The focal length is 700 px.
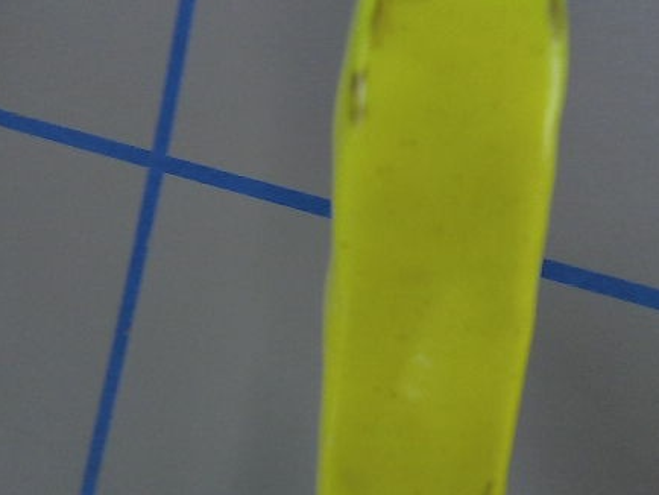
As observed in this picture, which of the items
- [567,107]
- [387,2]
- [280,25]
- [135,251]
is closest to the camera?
[387,2]

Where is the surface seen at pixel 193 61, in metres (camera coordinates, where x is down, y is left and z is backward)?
(-0.101, 0.074, -0.385)

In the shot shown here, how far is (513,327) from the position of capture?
105mm

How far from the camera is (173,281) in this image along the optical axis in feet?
1.292

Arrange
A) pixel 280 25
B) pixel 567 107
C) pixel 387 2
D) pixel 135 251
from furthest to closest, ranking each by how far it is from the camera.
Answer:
pixel 135 251, pixel 280 25, pixel 567 107, pixel 387 2

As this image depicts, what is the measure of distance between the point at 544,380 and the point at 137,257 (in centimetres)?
23.1

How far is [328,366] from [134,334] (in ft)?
1.025

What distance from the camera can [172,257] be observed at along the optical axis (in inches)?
15.49

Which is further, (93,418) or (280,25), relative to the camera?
(93,418)

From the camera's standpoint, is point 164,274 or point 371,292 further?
point 164,274

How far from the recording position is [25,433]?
0.420 metres

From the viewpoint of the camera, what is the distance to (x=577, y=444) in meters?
0.348

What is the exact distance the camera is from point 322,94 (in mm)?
370

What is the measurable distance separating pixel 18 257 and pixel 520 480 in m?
0.310

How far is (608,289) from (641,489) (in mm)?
102

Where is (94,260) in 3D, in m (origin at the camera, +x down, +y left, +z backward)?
(0.008, 0.135, -0.404)

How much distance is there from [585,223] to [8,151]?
1.064 feet

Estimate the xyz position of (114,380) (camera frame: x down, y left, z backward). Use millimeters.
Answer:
(77, 125, -405)

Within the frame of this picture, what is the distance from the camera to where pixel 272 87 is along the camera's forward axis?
37.6cm

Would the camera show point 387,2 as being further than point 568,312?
No

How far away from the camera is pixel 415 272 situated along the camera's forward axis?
10.0 centimetres

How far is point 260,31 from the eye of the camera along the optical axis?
14.81 inches

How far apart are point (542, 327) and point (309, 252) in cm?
12.6
